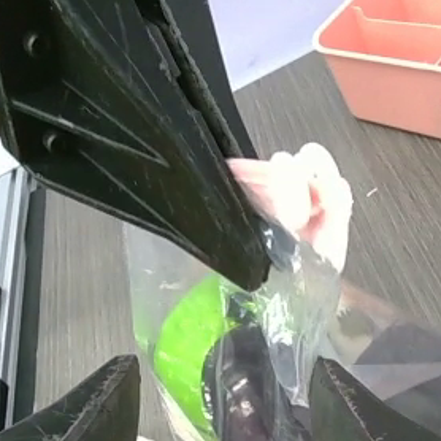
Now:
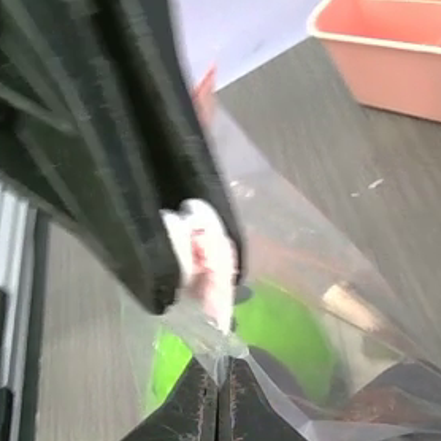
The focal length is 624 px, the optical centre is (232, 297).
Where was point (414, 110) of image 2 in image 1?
[409, 125]
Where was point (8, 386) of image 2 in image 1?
[2, 379]
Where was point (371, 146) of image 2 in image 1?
[367, 157]
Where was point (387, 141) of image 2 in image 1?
[382, 153]
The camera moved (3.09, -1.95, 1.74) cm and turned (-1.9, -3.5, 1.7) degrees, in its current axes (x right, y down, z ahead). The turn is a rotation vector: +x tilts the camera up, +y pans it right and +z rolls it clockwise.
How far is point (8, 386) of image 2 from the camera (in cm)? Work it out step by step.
Match in image 1: (2, 379)
Lens distortion: small
Without the rotation = (2, 379) rotated by (1.9, 3.5, -1.7) degrees = (47, 363)
Parallax in x = 47 - 8 = 39 px
Pixels from centre = 47 - 232 = -185 px
Depth = (focal length * move right - pixels from centre * move ahead) / parallax = (624 * 3.09 - (-185) * 1.74) / 39 = (1928.16 - (-321.9)) / 39 = 2250.06 / 39 = 57.7 cm
